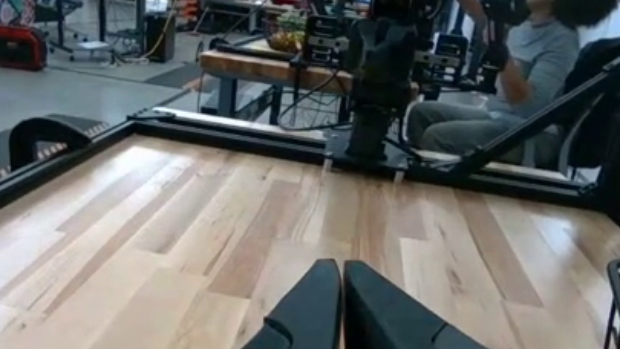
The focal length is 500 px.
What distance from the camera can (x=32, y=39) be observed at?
4.61 meters

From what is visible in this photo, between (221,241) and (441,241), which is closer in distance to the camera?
(221,241)

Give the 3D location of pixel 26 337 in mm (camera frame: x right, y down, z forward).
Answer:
(-194, 112, 329)

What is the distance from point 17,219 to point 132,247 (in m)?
0.12

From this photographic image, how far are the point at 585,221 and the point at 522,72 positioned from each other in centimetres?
98.1

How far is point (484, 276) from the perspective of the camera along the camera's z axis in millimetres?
507

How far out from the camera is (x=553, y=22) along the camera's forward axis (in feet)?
5.13

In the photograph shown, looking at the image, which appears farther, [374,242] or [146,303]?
[374,242]

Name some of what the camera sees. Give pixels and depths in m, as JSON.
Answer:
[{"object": "seated person", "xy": [545, 42], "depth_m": 1.554}]

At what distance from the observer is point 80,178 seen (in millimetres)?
596

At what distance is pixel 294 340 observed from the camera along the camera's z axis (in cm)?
6.8

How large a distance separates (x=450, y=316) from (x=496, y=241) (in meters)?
0.20

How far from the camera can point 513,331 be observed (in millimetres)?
418

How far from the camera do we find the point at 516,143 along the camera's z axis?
0.71 meters

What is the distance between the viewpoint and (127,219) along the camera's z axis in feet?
1.69

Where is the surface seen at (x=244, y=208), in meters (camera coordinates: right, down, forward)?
(-0.078, 0.041, 0.580)

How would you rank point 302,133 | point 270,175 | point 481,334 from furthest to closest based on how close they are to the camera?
point 302,133, point 270,175, point 481,334

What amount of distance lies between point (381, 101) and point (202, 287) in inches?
16.19
